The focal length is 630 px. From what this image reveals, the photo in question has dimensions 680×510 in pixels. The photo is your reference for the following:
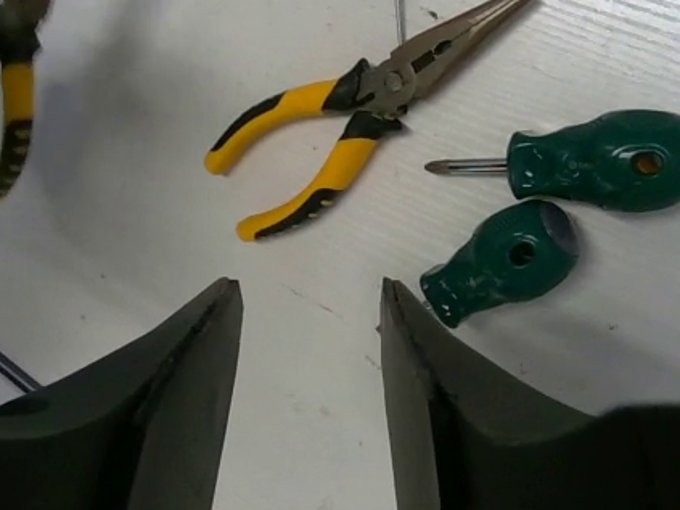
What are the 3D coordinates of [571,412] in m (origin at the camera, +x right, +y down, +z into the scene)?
(0.028, 0.019, 0.076)

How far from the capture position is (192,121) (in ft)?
1.031

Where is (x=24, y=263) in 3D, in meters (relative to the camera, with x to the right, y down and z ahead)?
(-0.203, 0.005, 0.402)

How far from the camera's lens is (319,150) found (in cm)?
28.2

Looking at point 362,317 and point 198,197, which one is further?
point 198,197

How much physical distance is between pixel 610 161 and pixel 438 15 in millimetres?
93

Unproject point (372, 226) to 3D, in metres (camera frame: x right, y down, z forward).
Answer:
(0.014, -0.013, 0.277)

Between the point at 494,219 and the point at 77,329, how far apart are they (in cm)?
27.7

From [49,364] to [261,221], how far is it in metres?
0.211

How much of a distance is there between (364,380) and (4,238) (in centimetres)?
26.6

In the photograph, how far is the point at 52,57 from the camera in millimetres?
354

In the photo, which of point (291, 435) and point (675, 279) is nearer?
point (675, 279)

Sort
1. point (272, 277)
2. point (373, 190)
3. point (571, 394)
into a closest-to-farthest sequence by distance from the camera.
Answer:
point (571, 394), point (373, 190), point (272, 277)

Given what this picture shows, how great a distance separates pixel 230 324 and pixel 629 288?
162 millimetres

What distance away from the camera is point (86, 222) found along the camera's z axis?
36.7 cm

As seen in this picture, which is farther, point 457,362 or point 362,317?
point 362,317

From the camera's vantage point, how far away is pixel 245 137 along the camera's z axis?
289 mm

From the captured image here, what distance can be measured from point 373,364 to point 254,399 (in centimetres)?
7.5

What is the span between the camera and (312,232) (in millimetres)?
292

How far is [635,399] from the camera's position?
239 mm

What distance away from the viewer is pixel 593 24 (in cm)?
21.9

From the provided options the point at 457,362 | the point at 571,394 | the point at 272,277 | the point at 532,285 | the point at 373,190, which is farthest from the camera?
the point at 272,277

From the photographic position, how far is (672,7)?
207mm
